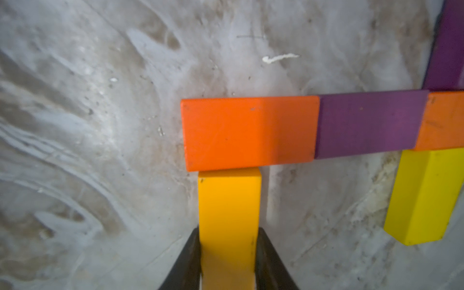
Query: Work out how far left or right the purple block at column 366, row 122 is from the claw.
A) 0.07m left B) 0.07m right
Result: B
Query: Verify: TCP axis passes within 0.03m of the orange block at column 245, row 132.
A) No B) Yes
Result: A
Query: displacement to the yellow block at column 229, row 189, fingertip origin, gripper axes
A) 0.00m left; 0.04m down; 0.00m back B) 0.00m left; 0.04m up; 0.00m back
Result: B
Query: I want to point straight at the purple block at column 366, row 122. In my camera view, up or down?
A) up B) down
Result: A
